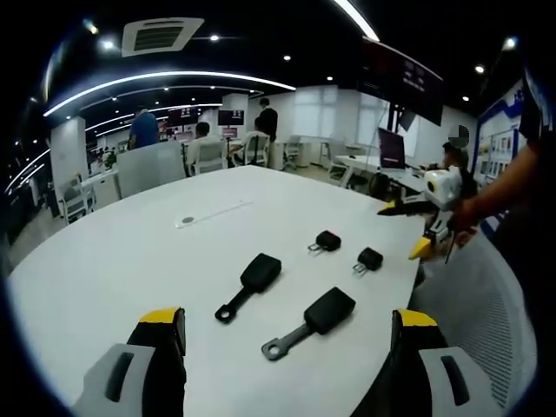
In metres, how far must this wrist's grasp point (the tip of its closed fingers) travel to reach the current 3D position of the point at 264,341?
0.16

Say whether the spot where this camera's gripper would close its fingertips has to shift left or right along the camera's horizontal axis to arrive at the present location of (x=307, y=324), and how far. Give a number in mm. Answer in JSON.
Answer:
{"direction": "right", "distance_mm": 27}

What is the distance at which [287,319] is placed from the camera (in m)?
0.26

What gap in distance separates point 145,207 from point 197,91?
585.3 cm

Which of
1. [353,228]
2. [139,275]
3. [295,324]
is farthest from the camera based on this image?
[353,228]

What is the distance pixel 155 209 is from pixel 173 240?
0.28m

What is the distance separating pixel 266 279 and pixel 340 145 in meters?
2.58

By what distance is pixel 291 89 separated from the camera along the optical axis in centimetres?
426.6

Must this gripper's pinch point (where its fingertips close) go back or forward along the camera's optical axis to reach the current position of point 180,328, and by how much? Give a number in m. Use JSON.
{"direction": "back", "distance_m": 0.042}

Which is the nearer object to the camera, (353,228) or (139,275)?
(139,275)

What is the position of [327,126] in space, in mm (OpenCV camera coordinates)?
(1001, -2379, 4066)

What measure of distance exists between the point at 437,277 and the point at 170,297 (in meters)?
0.50

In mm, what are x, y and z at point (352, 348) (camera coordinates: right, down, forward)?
(94, 183, 207)

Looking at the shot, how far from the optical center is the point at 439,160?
8.262 ft

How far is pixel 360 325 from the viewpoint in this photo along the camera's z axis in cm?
24.3

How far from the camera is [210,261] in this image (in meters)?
0.37

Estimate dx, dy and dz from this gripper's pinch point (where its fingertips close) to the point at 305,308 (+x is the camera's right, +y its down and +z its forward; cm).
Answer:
(2.7, 8.4, 16.1)

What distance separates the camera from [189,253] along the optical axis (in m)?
0.38

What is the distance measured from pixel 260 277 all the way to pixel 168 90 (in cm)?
596.4

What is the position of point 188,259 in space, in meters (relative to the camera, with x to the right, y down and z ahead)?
(-0.220, 0.084, 0.364)

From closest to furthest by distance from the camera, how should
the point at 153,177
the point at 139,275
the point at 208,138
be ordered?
the point at 139,275
the point at 153,177
the point at 208,138

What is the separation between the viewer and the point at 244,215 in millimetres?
565

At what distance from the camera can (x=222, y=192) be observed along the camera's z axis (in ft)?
2.46

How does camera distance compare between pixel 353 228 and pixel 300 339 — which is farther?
pixel 353 228

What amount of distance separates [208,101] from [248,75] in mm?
2303

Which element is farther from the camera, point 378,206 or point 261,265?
point 378,206

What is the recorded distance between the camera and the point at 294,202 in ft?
2.19
